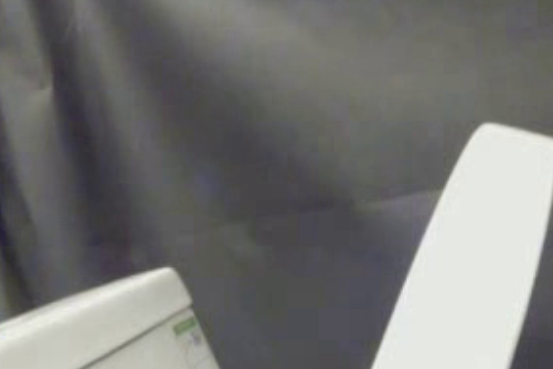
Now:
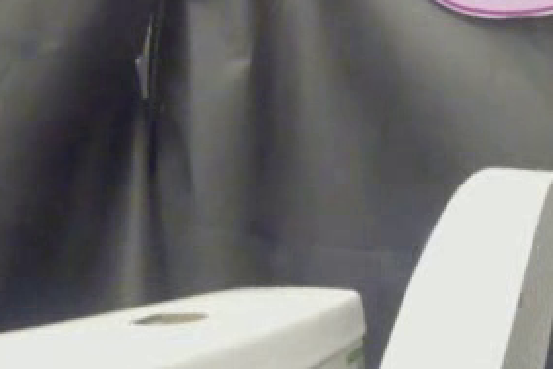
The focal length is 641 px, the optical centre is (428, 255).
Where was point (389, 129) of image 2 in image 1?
[198, 112]
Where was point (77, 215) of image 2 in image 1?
out of view
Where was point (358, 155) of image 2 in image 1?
[173, 143]
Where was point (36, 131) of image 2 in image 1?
out of view
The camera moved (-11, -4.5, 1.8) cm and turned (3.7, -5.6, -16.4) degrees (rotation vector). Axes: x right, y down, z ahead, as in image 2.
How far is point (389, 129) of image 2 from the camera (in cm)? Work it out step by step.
Match in image 1: (198, 112)
Lens distortion: too large to triangulate
Depth by eye: about 76.6 cm
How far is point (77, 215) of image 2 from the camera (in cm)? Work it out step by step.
Match in image 1: out of view, so can't triangulate
Depth by eye: about 60.5 cm
